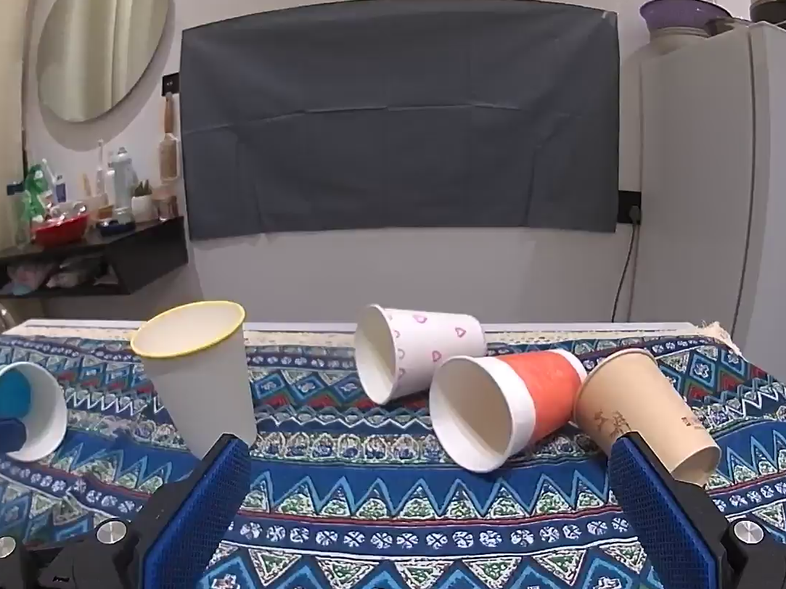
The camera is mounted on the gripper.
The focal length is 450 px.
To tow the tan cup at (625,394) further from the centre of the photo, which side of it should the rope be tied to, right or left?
right
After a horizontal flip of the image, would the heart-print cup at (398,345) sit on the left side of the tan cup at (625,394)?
no
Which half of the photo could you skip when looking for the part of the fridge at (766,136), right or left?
left
